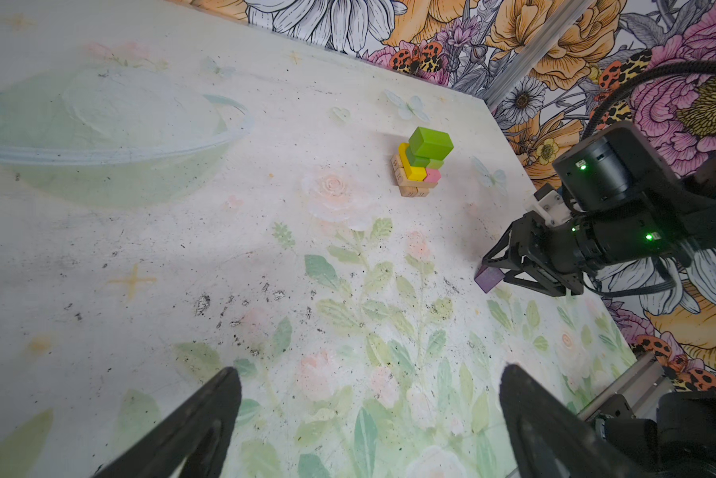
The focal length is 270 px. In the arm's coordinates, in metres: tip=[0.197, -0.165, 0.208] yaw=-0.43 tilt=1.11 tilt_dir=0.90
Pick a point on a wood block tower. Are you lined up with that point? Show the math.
Wood block tower: pixel (422, 163)
Where the gripper would land if it went straight down: (275, 408)
Offset right in the picture ≈ 0.160 m
Offset up in the picture ≈ 0.309 m
Picture right, in the arm's axes = (cos(yaw), sin(yaw)) = (cos(-0.43), sin(-0.43)) = (0.909, -0.417)
Picture up, in the arm's axes = (-sin(yaw), cos(yaw)) = (0.417, 0.909)
Move = offset right * picture right + offset up * picture up = 0.160 * (0.909, -0.417) + 0.309 * (0.417, 0.909) = (0.274, 0.214) m
New position = tip + move = (0.197, -0.165) + (0.274, 0.214) = (0.471, 0.049) m
Distance to move = sqrt(0.274^2 + 0.214^2) = 0.348 m
Lined up (within 0.02 m)? 0.348 >= 0.02, so no
